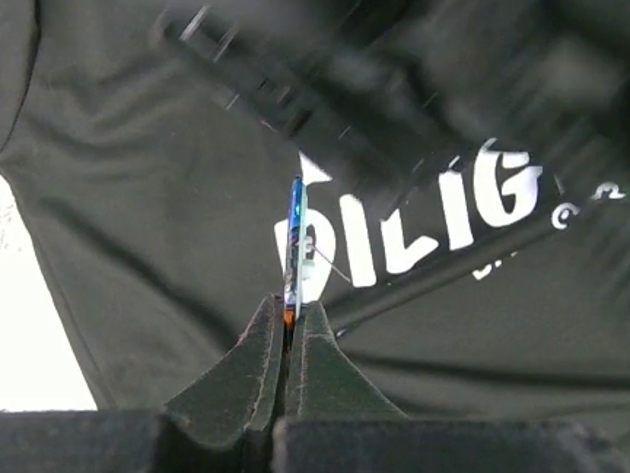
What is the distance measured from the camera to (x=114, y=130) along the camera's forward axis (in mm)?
283

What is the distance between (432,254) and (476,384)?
0.231ft

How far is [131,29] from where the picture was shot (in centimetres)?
27.9

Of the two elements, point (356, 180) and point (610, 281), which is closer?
point (356, 180)

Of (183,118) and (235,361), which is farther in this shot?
(183,118)

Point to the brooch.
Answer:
(296, 247)

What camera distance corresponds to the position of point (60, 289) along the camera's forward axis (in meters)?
0.30

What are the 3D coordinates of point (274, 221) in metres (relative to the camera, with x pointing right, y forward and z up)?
(-0.020, 0.286, 0.008)

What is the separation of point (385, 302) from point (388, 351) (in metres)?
0.03

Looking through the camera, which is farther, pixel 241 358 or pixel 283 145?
pixel 283 145

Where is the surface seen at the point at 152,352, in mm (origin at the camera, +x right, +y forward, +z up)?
(-86, 302, -61)

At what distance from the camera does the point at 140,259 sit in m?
0.29

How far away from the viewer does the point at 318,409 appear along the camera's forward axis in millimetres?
79

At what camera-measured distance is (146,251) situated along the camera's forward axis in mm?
293

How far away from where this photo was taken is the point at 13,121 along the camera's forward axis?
0.928 ft

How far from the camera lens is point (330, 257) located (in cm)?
28.6

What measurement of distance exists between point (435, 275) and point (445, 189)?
0.04m

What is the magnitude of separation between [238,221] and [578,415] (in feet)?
0.65
